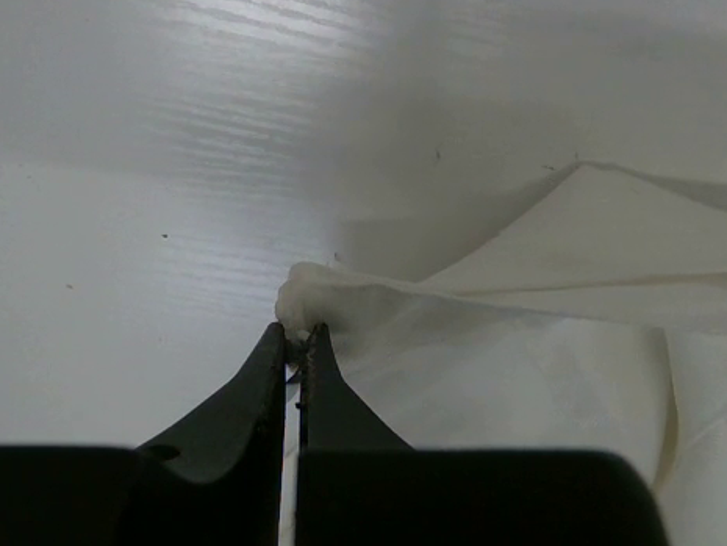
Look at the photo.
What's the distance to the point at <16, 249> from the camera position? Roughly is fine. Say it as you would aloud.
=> Nineteen centimetres
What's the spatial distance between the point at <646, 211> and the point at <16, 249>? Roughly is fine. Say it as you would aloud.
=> Twenty centimetres
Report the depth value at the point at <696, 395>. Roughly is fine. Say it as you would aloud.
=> Twenty centimetres
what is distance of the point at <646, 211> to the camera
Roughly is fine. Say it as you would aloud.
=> Eighteen centimetres
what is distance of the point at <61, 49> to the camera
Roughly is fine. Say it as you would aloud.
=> Seventeen centimetres
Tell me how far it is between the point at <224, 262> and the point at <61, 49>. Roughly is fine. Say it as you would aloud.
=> Eight centimetres
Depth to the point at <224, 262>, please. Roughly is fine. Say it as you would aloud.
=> Nineteen centimetres
